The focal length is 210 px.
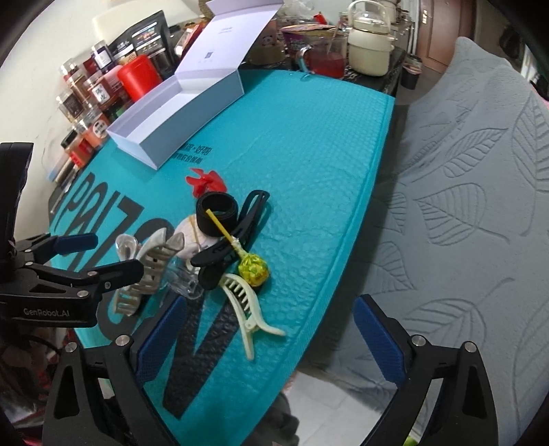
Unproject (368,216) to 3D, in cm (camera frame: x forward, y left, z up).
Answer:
(37.2, -18.8, 3.3)

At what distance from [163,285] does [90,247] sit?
0.101 metres

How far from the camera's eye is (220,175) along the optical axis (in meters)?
0.253

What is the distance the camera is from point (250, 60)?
440 millimetres

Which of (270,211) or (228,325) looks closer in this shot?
(228,325)

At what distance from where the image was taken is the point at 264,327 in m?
0.154

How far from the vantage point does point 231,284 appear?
0.173 meters

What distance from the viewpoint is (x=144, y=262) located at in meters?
0.166

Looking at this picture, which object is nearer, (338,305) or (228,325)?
(228,325)

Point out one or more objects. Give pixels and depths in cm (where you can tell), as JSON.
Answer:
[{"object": "cream kettle", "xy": [372, 51]}, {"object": "grey leaf-patterned sofa", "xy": [463, 206]}, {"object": "yellow lollipop", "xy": [252, 269], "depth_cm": 17.0}]

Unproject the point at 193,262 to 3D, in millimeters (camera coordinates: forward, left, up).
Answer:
(155, 59, -22)

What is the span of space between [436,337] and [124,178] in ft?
1.607

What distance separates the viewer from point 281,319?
169 mm

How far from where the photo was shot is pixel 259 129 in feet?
0.919

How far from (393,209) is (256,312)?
29.2cm

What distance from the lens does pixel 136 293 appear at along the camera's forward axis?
188mm

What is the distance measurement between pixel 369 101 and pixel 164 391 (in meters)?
0.470

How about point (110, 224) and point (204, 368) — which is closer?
point (204, 368)
